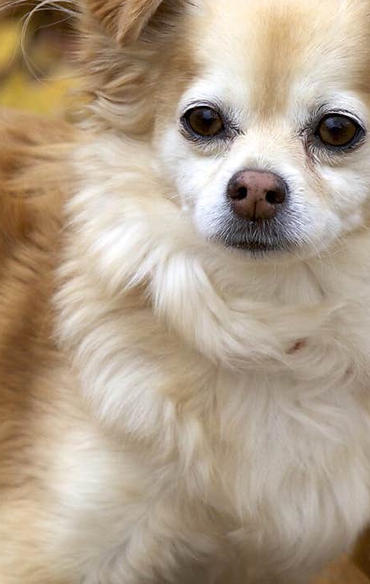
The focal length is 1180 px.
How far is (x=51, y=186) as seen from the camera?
90.7 inches

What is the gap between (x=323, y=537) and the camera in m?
2.08

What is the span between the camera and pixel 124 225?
2045mm

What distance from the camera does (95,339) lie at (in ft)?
6.77

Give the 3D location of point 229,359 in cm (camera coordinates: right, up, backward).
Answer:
(8, -12, -201)

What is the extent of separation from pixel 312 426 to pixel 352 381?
0.11 m

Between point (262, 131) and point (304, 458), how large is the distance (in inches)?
22.4

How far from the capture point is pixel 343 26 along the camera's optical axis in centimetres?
201

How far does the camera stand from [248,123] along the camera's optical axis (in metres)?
1.97

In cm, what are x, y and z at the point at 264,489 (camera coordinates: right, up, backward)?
(14, -34, -202)

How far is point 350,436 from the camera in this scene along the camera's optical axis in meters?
2.07

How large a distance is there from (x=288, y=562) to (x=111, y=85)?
921 millimetres

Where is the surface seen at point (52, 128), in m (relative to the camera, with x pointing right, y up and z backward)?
(-0.27, 0.34, -2.45)

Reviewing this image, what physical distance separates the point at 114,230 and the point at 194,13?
41 centimetres

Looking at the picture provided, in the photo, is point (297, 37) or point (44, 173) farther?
point (44, 173)

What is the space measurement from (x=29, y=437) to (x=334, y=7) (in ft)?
3.07

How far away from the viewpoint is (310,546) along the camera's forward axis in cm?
209

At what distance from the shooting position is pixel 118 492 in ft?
6.56

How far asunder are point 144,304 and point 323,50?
526 millimetres
